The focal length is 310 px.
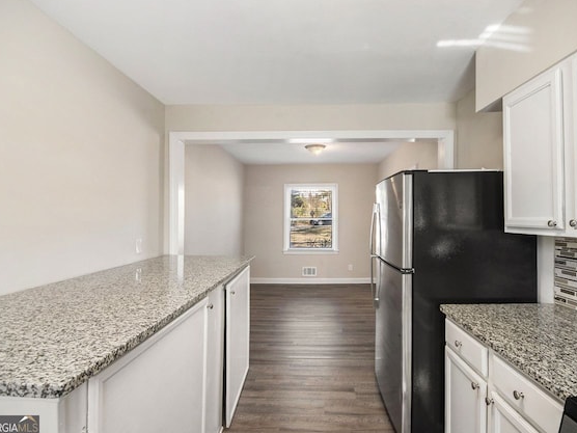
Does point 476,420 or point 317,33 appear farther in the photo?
point 317,33

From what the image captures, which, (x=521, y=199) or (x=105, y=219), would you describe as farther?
(x=105, y=219)

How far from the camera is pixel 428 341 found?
1.69 metres

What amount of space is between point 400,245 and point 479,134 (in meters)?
1.18

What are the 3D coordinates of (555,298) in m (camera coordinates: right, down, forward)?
(1.39, 0.43, 1.52)

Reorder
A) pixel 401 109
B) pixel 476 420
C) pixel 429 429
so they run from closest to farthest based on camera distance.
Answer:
pixel 476 420, pixel 429 429, pixel 401 109

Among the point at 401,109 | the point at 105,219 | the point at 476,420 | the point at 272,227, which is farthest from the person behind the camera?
the point at 272,227

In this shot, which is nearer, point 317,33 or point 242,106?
point 317,33

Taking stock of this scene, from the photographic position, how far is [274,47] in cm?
186

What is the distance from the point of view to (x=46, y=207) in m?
1.63

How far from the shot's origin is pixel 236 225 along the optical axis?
5740mm

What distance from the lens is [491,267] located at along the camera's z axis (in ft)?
5.37

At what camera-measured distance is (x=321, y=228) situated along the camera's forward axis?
641 centimetres

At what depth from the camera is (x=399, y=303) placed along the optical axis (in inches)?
70.0

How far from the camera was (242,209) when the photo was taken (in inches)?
247

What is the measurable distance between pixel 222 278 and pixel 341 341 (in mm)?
2025

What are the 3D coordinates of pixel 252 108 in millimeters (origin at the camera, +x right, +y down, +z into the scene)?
(-312, -966, 2773)

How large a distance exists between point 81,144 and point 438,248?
2.14 m

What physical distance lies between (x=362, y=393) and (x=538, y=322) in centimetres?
146

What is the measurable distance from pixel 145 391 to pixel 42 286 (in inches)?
37.6

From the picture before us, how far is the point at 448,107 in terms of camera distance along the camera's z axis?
2580 mm

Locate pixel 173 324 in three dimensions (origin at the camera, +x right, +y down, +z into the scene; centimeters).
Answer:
(-44, 42, 123)

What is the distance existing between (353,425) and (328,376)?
0.59 meters
